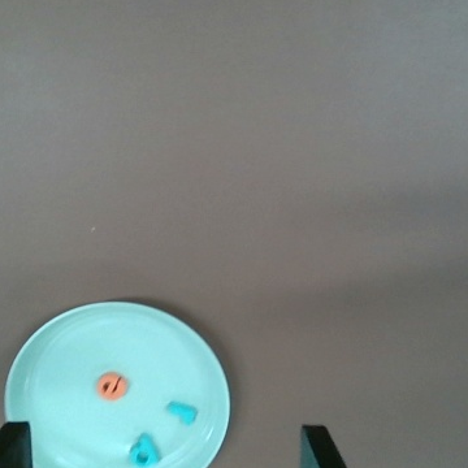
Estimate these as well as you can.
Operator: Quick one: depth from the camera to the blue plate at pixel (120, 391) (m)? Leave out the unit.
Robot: 0.456
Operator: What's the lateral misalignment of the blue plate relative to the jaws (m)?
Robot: 0.062 to the left
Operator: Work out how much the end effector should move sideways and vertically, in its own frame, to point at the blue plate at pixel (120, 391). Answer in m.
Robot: 0.062 to the left / 0.096 down
